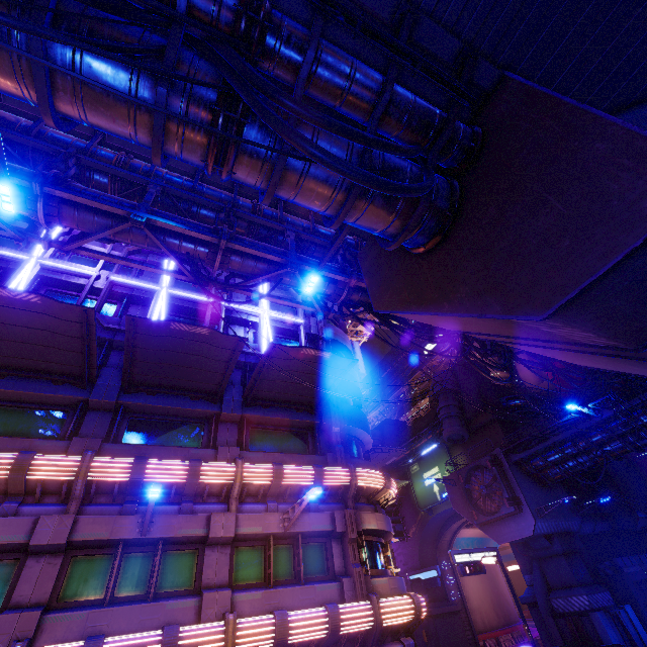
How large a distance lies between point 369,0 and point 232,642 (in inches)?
624

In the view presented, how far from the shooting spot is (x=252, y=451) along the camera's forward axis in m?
14.5

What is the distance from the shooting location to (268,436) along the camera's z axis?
15.5m

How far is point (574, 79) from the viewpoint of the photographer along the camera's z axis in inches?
289

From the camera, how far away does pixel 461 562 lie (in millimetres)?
25016

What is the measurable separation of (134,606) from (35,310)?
9.42 metres

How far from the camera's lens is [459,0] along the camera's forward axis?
6.15m

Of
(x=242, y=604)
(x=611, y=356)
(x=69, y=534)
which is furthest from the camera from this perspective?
(x=242, y=604)

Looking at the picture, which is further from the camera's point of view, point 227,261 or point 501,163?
point 227,261

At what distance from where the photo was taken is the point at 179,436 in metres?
13.8

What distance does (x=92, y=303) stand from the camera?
16078 millimetres

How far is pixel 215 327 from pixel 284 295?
532 cm

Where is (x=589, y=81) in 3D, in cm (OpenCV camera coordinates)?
(611, -555, 741)

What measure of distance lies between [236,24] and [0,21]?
3.09m

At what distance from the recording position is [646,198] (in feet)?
13.4

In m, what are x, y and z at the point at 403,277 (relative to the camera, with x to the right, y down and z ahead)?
(2.11, -1.21, 8.48)

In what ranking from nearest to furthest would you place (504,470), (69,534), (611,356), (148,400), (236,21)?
(236,21) < (611,356) < (69,534) < (148,400) < (504,470)

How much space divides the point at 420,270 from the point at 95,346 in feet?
37.9

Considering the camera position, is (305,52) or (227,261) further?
(227,261)

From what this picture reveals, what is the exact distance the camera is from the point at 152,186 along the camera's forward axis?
11.1 meters

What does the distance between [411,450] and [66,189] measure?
45.0m

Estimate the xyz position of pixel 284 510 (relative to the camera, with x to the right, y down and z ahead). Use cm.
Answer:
(-159, 762, 1322)
